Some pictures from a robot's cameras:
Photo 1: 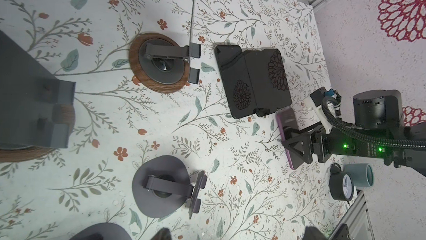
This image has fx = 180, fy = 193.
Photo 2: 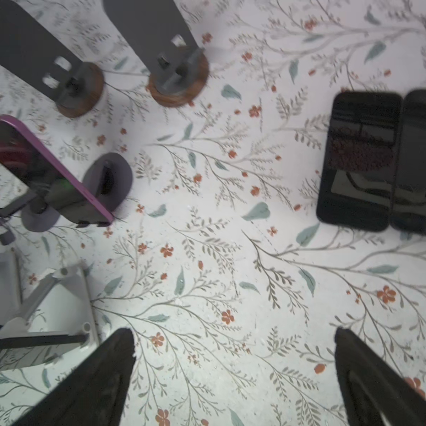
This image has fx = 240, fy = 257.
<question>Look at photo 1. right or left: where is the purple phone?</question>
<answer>Right.</answer>
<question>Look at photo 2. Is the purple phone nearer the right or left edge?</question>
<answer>Left.</answer>
